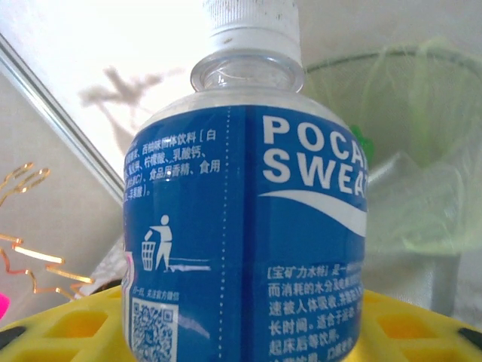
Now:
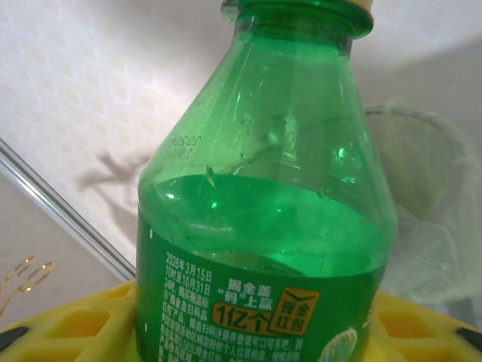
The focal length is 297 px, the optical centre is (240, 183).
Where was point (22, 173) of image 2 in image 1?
[25, 79]
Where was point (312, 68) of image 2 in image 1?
out of view
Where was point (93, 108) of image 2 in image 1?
[102, 12]
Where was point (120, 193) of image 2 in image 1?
[123, 113]
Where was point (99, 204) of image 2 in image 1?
[102, 123]
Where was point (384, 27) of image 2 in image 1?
out of view
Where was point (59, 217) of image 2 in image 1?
[61, 131]
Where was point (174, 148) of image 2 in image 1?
moved
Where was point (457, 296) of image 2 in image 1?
[450, 248]
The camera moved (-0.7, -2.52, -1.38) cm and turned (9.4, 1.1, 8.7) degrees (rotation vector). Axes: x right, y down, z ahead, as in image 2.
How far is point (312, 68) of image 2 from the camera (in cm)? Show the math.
Match in image 1: out of view, so can't triangulate
Estimated depth ~ 6.8 cm
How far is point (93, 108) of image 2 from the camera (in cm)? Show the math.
Match in image 1: (102, 12)
Lens distortion: small
With the camera's turn undone = (102, 12) rotated by (-9.4, -1.1, -8.7) degrees = (86, 91)
Shift in y = 91 - 108 = -17 px
Pixels from centre = 91 - 183 = -92 px
Depth = (focal length * move down - pixels from centre * move ahead) / shift = (297 * (-2.52) - (-92) * (-1.38)) / (-17) = (-748.44 - 126.96) / (-17) = -875.4 / (-17) = 51.5 cm
